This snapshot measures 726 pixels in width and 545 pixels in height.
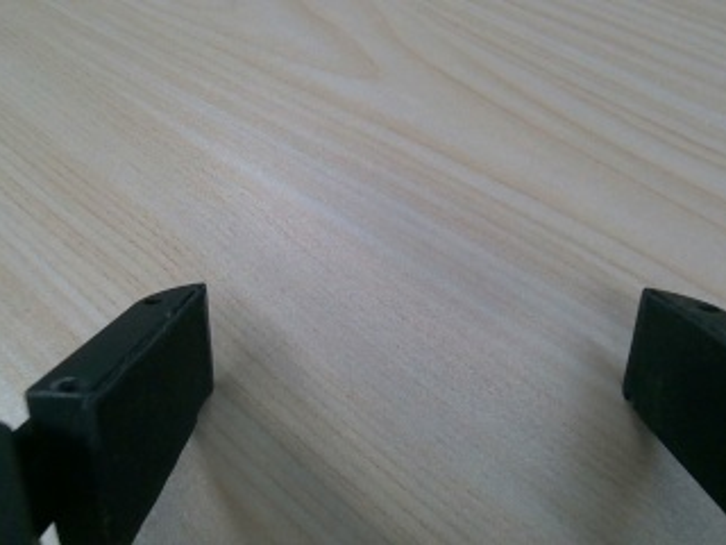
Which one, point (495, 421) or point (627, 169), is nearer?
point (495, 421)

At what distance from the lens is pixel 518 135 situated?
0.135 metres

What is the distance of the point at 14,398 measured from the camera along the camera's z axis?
0.103m

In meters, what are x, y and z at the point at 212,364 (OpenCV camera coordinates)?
(-0.032, 0.020, 0.106)

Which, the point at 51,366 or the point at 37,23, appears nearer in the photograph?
the point at 51,366

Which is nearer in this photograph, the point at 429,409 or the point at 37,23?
the point at 429,409

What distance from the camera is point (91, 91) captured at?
0.474 ft

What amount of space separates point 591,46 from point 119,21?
0.494ft

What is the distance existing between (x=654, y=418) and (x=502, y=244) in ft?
0.164

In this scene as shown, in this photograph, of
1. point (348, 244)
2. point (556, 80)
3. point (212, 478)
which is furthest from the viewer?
point (556, 80)

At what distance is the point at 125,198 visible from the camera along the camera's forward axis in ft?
0.414

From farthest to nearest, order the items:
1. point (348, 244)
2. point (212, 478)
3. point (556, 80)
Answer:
point (556, 80), point (348, 244), point (212, 478)

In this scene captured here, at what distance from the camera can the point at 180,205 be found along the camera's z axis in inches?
4.92

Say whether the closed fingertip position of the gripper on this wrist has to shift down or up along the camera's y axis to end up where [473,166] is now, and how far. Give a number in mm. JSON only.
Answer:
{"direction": "up", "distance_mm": 36}

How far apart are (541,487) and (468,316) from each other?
37 millimetres

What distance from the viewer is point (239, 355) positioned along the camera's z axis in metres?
0.106

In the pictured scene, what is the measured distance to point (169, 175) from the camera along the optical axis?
5.09 inches

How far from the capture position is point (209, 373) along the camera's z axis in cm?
10.0

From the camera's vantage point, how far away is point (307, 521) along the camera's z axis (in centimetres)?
9.1

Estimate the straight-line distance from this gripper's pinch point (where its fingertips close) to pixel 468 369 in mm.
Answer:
19

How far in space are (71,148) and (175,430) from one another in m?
0.100

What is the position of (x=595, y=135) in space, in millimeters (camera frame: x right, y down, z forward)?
(64, -38, 134)

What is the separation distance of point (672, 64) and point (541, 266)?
8.6 cm

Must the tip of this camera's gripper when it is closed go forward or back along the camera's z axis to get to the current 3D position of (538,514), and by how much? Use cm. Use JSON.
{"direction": "back", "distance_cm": 2.1}

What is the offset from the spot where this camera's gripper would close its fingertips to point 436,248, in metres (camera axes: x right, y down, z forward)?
(0.008, -0.014, 0.006)

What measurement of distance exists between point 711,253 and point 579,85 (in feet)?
0.198

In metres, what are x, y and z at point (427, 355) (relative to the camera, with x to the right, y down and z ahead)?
(0.014, 0.018, 0.106)
